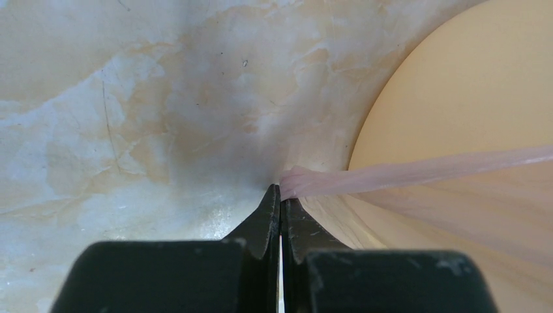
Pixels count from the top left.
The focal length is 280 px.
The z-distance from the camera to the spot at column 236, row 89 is 11.7 cm.
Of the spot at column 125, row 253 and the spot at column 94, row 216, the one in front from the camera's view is the spot at column 125, row 253.
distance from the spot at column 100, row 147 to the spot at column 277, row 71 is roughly 7.5 cm
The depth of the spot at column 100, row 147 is 10.0 cm.
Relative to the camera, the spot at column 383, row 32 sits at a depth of 14.4 cm.
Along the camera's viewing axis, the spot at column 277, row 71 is 12.3 cm out.
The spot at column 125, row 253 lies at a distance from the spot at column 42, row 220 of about 9.7 cm.
